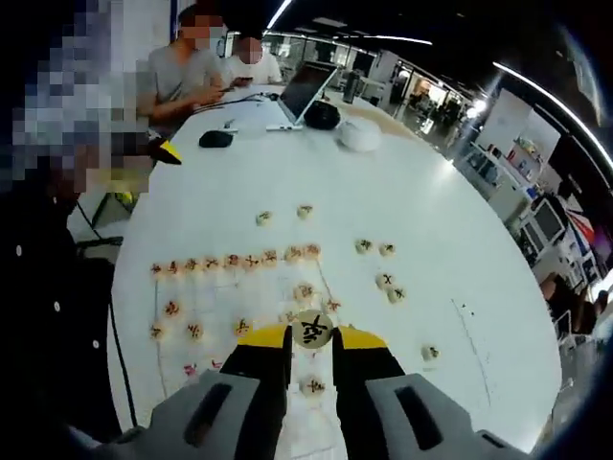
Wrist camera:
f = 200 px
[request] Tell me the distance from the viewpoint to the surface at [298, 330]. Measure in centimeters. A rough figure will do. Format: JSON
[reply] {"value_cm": 11}
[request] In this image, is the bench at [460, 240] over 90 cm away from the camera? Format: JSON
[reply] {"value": false}
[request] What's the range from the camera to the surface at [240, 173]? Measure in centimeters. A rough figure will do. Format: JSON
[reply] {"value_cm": 41}
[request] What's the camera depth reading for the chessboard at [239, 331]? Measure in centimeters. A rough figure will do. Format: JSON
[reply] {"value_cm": 21}
